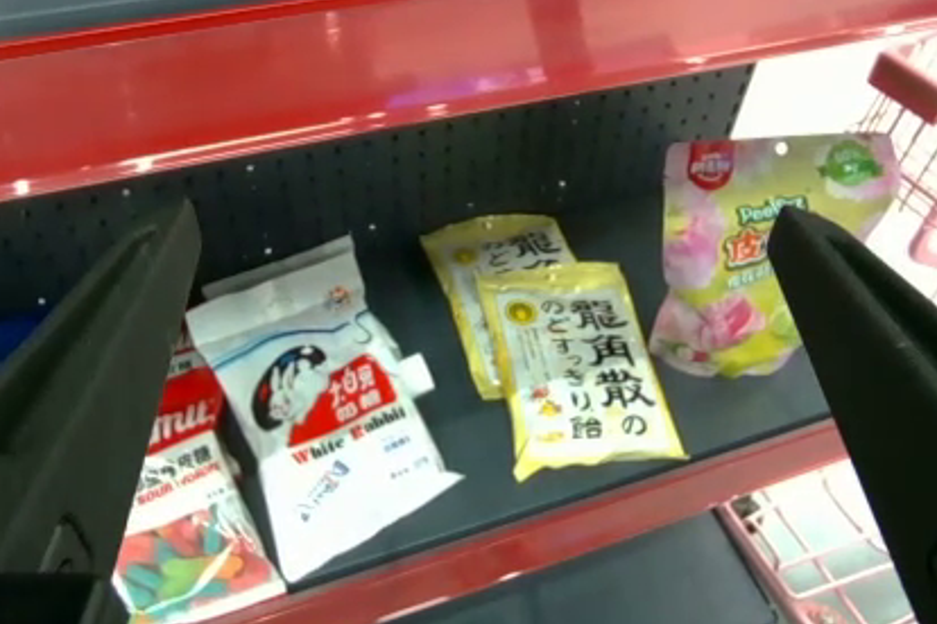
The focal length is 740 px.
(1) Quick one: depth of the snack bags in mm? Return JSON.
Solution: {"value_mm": 578}
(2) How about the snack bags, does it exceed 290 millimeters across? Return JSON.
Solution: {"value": false}
